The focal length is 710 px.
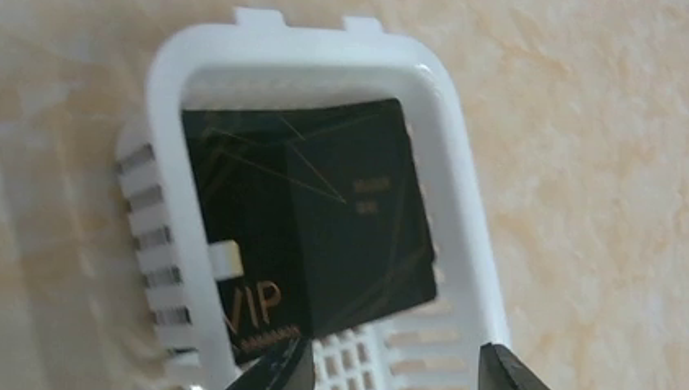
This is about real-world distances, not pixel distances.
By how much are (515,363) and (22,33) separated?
140mm

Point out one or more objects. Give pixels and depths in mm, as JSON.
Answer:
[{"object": "white basket", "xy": [454, 173], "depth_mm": 217}, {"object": "black card", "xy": [315, 230], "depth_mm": 195}]

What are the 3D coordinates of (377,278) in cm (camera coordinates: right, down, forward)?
(1.0, 2.5, 20.8)

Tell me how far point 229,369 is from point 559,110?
0.811ft

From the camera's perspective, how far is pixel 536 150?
12.88 inches

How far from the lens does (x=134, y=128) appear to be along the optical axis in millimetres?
175

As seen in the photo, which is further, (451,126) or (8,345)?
(451,126)

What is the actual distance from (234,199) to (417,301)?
0.230 ft

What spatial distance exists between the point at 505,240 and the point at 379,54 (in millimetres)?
129

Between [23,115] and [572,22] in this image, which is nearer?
[23,115]

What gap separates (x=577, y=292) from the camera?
13.11 inches

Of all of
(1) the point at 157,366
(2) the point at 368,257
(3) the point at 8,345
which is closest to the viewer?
(3) the point at 8,345

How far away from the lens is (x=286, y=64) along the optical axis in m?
0.181

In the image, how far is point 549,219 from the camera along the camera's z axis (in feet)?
1.069

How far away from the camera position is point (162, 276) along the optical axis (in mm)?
176

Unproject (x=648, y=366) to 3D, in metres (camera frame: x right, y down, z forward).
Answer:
(0.170, 0.095, 0.374)

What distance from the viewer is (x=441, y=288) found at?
0.221 meters

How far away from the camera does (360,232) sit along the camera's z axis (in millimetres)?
206
